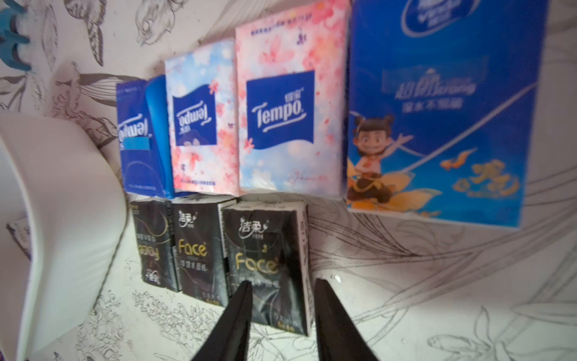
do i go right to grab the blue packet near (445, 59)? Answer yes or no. Yes.
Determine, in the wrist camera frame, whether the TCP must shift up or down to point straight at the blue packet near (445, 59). Up.
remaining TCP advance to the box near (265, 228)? ~21 millimeters.
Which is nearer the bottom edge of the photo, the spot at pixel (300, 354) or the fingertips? The spot at pixel (300, 354).
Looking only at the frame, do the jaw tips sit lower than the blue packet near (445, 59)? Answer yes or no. Yes.
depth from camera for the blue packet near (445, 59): ~63 millimeters.
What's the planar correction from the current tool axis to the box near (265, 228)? 10 millimeters left / 18 millimeters up.
